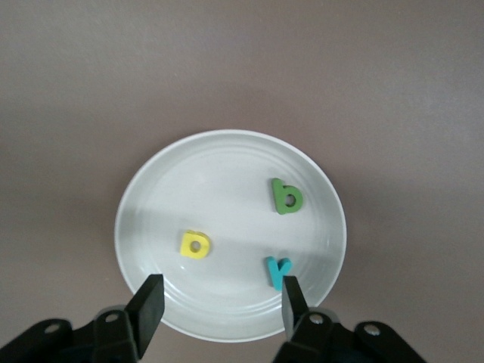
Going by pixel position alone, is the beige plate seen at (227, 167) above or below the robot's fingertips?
above
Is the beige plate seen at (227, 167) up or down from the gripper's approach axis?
up
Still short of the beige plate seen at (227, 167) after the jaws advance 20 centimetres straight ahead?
no
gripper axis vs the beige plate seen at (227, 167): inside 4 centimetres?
no
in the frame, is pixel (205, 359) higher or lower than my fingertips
lower
